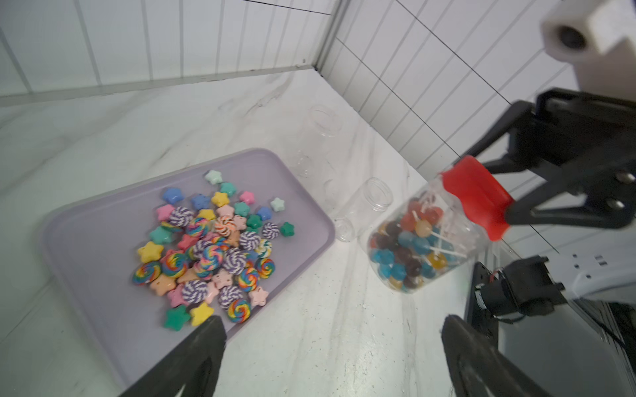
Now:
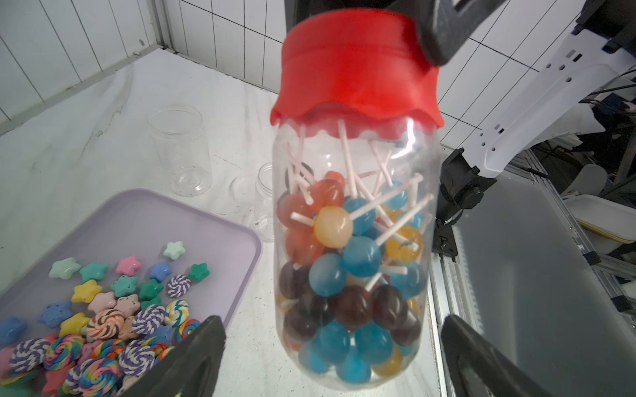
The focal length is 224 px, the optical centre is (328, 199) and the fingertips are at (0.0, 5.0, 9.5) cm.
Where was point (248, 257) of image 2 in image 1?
[321, 240]
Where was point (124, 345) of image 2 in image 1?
[229, 247]
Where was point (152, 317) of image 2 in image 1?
[252, 239]
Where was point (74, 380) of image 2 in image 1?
[198, 249]
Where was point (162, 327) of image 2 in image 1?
[254, 251]
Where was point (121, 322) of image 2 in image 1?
[233, 230]
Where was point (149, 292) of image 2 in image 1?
[253, 223]
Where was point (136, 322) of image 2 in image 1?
[243, 236]
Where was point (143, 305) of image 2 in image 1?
[248, 228]
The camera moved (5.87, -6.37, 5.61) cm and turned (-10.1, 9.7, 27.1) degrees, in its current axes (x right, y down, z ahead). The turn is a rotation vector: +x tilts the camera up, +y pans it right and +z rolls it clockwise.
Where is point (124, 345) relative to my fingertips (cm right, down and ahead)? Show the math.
In image 1: (229, 247)
Lens distortion: small
With the camera's turn undone = (229, 247) rotated by (10.1, -9.7, -27.1) degrees = (212, 261)
Disparity in x = 212 - 124 = 88 px
Pixels from centre = 212 - 328 = -116 px
Depth = (focal length × move right - pixels from centre × move ahead) / disparity = (224 × 5.87 - (-116) × 5.61) / 88 = (1314.88 - (-650.76)) / 88 = 1965.64 / 88 = 22.3 cm
Right of the camera ≈ -20.5 cm
Down from the camera ≈ 13.7 cm
Offset = (right, down, depth) - fingertips = (-20.5, 13.7, 22.3) - (0.0, 5.0, 9.5) = (-20.5, 8.7, 12.8) cm
Between the fingers? no
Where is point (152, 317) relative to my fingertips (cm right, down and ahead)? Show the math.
In image 1: (252, 239)
Lens distortion: small
With the camera's turn undone = (252, 239) rotated by (10.1, -9.7, -27.1) degrees = (230, 242)
Disparity in x = 230 - 152 = 78 px
Pixels from centre = 230 - 328 = -98 px
Depth = (focal length × move right - pixels from centre × move ahead) / disparity = (224 × 5.87 - (-98) × 5.61) / 78 = (1314.88 - (-549.78)) / 78 = 1864.66 / 78 = 23.9 cm
Right of the camera ≈ -19.0 cm
Down from the camera ≈ 11.8 cm
Offset = (right, down, depth) - fingertips = (-19.0, 11.8, 23.9) - (0.0, 5.0, 9.5) = (-19.0, 6.8, 14.4) cm
Between the fingers? no
